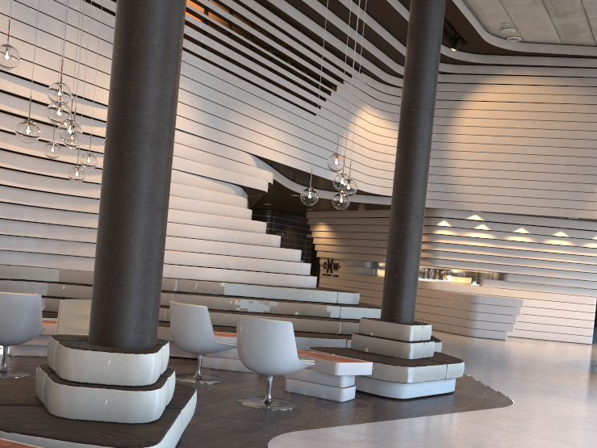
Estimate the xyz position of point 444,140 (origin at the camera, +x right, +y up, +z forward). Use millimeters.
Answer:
(3155, 1787, 15600)

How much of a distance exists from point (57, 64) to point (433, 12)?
4.08 meters

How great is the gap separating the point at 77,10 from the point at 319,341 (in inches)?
183

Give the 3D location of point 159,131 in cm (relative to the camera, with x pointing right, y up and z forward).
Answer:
(-75, 49, 390)

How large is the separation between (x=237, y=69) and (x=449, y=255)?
24.4 ft

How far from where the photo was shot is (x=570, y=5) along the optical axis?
501 inches

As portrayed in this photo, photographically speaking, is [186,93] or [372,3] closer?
[186,93]

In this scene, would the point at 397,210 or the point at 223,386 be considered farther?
the point at 397,210

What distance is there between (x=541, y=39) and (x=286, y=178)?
5834mm

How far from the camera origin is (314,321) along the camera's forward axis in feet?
29.6

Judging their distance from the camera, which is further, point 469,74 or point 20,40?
point 469,74

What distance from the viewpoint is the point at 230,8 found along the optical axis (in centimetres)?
1073

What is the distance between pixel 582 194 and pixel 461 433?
10.5 metres

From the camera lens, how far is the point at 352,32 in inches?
523

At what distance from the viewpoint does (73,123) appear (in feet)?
17.2

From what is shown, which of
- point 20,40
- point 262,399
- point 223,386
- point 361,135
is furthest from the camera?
point 361,135

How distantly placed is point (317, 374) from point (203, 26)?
18.2 ft

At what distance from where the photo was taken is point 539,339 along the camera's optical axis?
16143 mm

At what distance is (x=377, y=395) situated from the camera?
7.02m

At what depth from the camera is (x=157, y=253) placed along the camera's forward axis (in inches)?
154

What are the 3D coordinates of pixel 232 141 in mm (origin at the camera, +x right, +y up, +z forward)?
(-985, 1224, 10800)

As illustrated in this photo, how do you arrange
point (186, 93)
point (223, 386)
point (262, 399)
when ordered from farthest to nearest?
1. point (186, 93)
2. point (223, 386)
3. point (262, 399)

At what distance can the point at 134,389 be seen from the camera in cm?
360
